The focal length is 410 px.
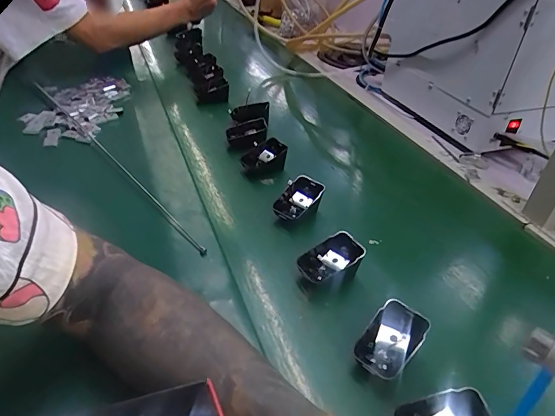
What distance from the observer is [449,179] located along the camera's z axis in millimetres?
641

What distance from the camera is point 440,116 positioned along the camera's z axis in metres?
0.78

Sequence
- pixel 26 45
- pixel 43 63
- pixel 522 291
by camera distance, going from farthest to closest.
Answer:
pixel 43 63
pixel 26 45
pixel 522 291

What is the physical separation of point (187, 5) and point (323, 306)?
0.94 metres

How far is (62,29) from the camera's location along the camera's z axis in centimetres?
82.8

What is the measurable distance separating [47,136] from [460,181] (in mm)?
669

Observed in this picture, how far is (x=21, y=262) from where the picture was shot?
0.27m

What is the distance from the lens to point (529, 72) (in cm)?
70.5

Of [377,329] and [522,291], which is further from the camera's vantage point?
[522,291]

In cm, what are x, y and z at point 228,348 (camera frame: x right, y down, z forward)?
(-3.7, 10.5, 30.3)

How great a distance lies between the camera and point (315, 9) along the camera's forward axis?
1196 mm

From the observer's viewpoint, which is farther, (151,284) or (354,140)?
(354,140)

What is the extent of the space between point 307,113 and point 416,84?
0.23m

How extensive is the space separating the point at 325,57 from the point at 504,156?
569 millimetres

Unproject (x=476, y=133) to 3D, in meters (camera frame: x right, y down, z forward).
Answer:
(0.333, -0.125, 0.681)

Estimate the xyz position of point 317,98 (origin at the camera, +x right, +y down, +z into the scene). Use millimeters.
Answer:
(92, -255, 950)

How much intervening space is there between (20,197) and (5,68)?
29.64 inches

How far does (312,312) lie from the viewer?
41.6 cm

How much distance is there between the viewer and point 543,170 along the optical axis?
61.1 centimetres

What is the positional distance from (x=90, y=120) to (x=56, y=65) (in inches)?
18.87

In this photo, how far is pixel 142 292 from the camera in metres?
0.32

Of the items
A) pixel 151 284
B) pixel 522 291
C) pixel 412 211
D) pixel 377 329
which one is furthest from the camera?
pixel 412 211

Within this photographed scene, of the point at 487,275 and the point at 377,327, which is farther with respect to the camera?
the point at 487,275
